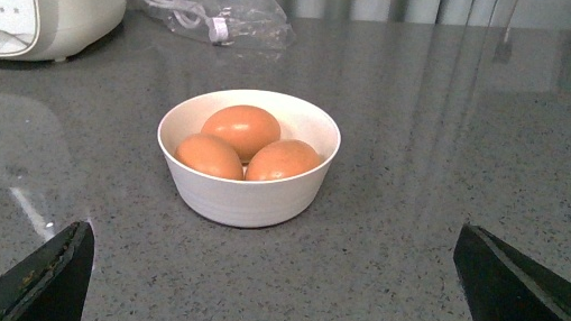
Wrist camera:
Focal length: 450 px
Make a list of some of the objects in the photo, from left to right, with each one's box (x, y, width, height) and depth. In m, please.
white bowl: [158, 90, 183, 138], 0.256 m
brown egg: [175, 134, 68, 47], 0.272 m
brown egg: [201, 104, 79, 59], 0.303 m
brown egg: [246, 139, 76, 42], 0.265 m

